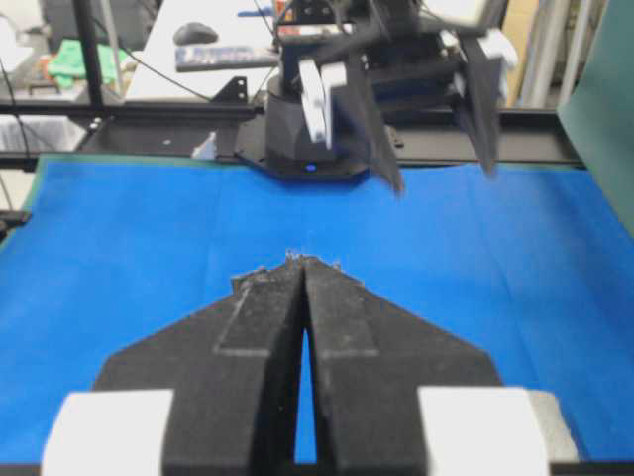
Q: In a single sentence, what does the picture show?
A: It shows a gripper's view across a blue-covered table towards a black robot arm, with a cluttered work area behind it.
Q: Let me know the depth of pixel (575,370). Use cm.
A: About 52.6 cm
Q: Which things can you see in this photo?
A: There is a dark gripper with white parts, a blue table surface, a black robot arm with its base, a keyboard, some cables and a bright green cloth.
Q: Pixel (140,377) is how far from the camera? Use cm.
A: About 7.8 cm
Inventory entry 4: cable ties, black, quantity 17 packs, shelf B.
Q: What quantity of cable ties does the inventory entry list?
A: The entry lists 17 packs of cable ties.
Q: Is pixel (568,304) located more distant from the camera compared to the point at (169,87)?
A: No
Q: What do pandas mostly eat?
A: Bamboo
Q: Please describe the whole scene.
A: A dark gripper with white parts reaches in from the bottom of the view over a bright blue surface. Across from it stands a black robot arm with light-coloured parts at its end. Behind that is a white surface with a keyboard on it, and a green cloth lies off to the left.
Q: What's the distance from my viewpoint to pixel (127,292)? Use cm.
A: About 58.6 cm
